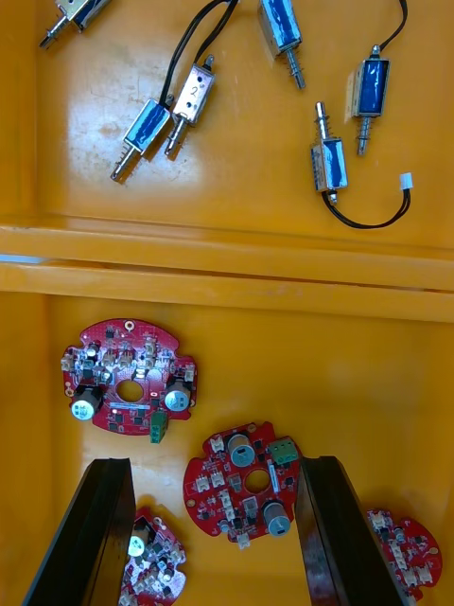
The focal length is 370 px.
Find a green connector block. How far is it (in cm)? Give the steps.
Location: (281, 451)
Edges: (272, 455), (295, 447)
Size in pixels = √((295 - 272)² + (455 - 447)²) = 24 px
Physical size ≈ 1.7 cm
Distance from the camera = focal length × physical size / size in pixels = 370 × 1.7 / 24 = 26.2 cm
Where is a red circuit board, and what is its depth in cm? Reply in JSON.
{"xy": [415, 559], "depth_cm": 27.0}
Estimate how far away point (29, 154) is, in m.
0.23
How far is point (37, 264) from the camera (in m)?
0.18
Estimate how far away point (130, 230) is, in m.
0.21
